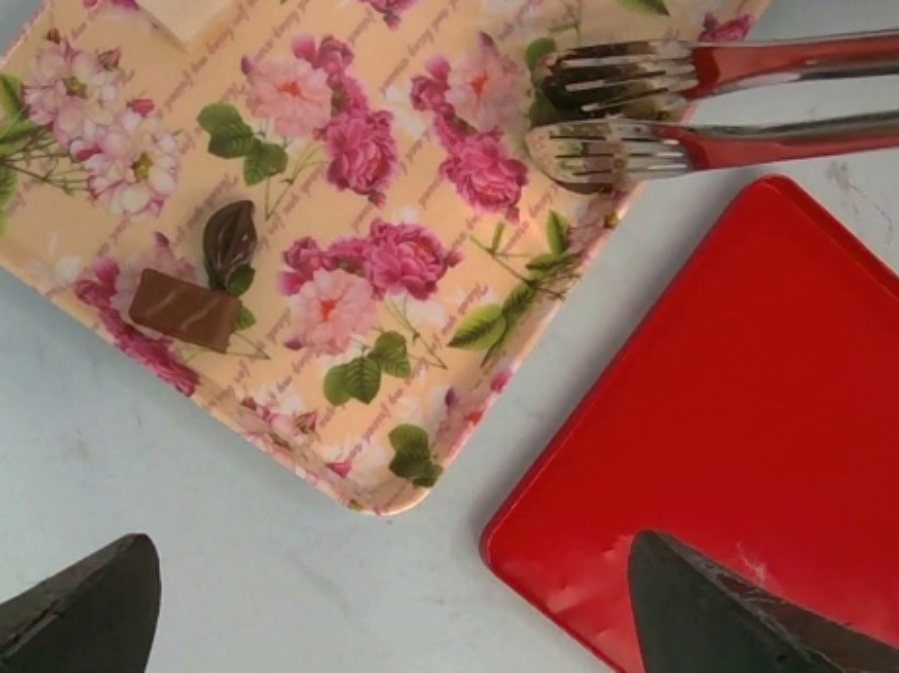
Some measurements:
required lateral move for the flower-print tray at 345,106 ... Left
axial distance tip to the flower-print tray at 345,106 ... 22.3cm
